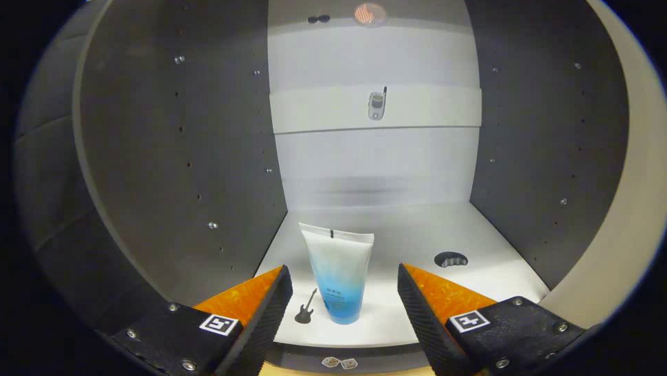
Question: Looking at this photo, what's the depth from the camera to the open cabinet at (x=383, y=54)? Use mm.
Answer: 279

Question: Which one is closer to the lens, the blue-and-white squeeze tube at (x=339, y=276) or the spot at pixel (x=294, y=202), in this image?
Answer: blue-and-white squeeze tube at (x=339, y=276)

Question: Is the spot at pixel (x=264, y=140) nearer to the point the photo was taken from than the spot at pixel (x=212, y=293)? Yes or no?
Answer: No.

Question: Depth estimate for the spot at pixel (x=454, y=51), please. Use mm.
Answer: 260

